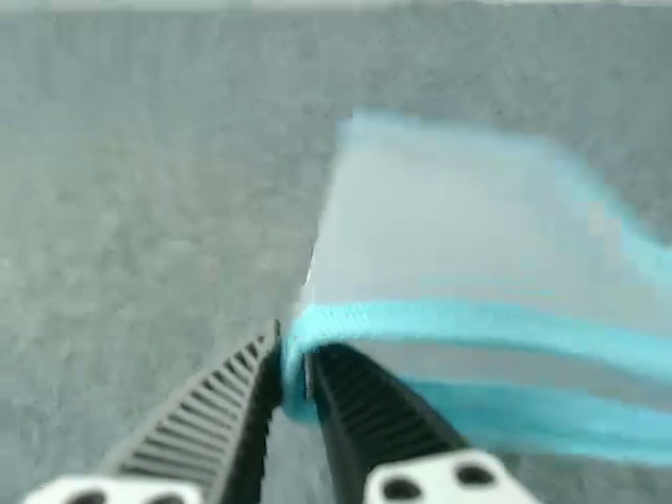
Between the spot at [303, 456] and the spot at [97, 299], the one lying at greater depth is the spot at [97, 299].
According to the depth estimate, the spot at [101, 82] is 0.320 m from the camera.
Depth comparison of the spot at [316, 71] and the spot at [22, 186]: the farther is the spot at [316, 71].
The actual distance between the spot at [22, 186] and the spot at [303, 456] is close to 0.218 m.
